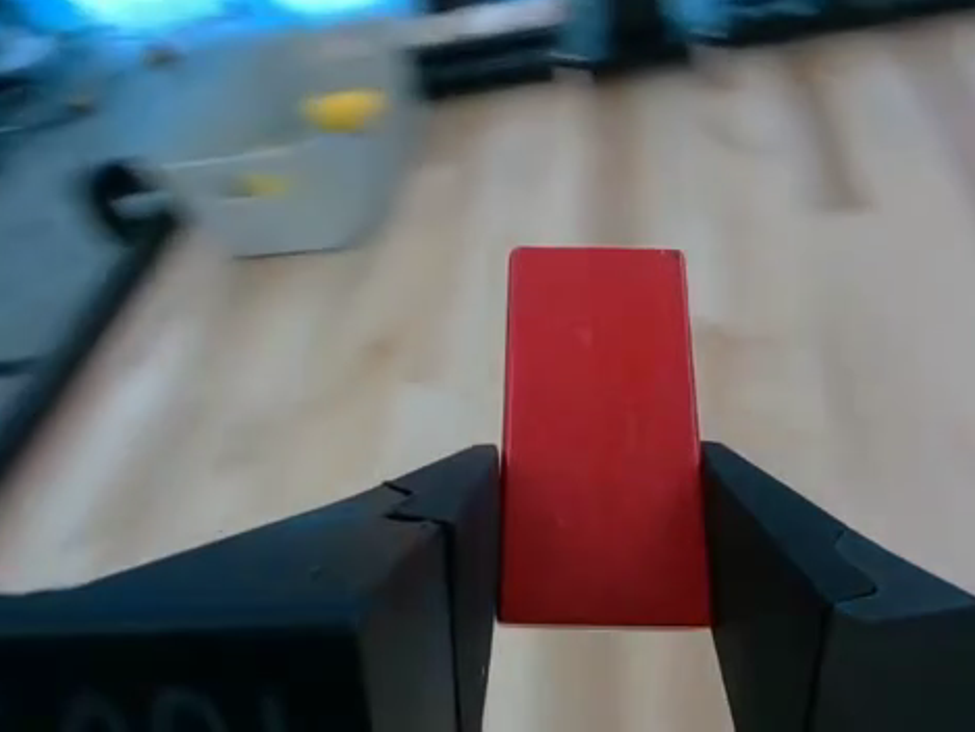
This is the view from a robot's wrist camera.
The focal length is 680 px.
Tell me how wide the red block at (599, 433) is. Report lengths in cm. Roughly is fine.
about 3 centimetres
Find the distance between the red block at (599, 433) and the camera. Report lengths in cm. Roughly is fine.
about 10 centimetres
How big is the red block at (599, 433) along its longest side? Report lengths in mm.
about 58 millimetres
